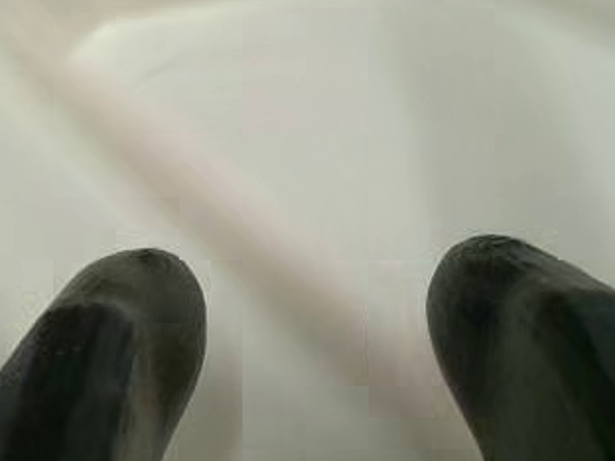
**Question:** Estimate how far from the lens point (x=178, y=264) is.
**Answer:** 9.6 centimeters

**Question:** Estimate how far from the lens point (x=144, y=420) is.
**Answer:** 7.0 centimeters

**Question:** Estimate how far from the lens point (x=146, y=24) is.
**Answer:** 17.8 centimeters

**Question:** Estimate how far from the lens point (x=85, y=365) is.
**Answer:** 6.6 centimeters

**Question:** Estimate how far from the lens point (x=235, y=10) is.
**Answer:** 18.0 centimeters

